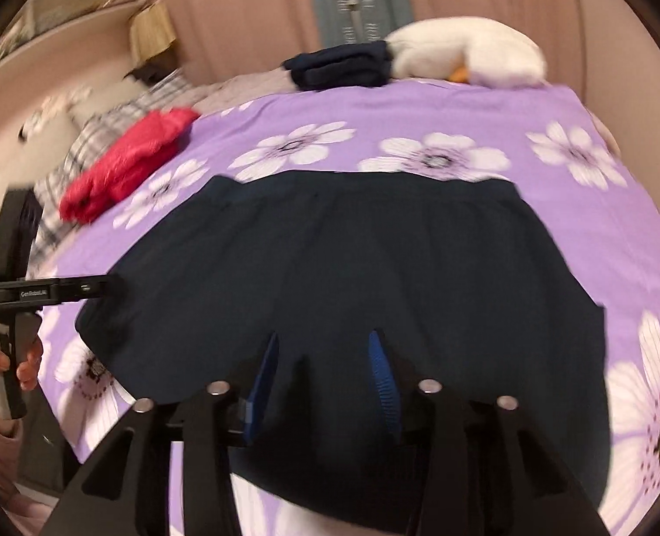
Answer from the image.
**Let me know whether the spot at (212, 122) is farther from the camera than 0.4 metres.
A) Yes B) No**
A

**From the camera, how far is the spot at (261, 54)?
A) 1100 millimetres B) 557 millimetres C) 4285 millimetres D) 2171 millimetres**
A

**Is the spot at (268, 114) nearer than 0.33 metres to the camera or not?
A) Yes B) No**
B

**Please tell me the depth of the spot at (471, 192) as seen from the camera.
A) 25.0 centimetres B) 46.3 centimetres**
A

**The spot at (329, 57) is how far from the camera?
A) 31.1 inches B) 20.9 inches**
B

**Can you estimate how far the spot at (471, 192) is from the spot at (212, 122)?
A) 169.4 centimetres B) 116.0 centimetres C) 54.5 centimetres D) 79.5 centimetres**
D

